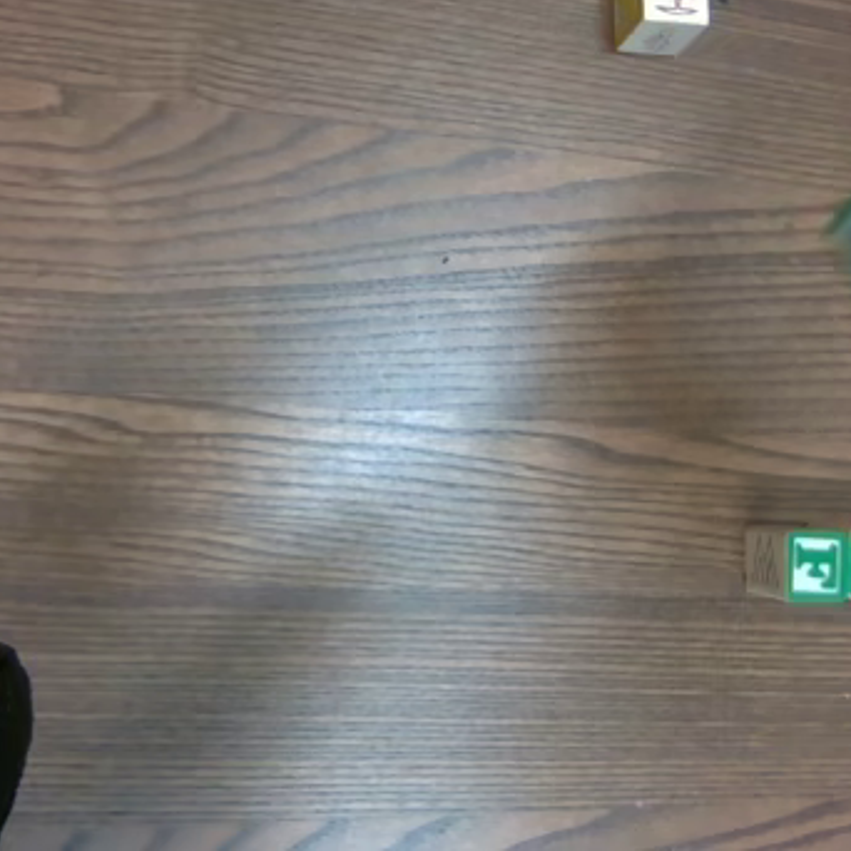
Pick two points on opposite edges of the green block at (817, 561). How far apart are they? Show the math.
Real size ~ 3.0 cm
Endpoints: (817, 531), (817, 603)
Apparent size = 603 - 531 = 72 px
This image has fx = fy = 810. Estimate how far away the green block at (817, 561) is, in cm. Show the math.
Depth = focal length * real size / apparent size = 810 * 3.0 / 72 = 33.8 cm
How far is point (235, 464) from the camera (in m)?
0.320
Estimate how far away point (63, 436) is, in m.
0.307
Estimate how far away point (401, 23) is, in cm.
34.8
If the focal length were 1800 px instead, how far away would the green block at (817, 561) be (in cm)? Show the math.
Depth = focal length * real size / apparent size = 1800 * 3.0 / 72 = 75.0 cm
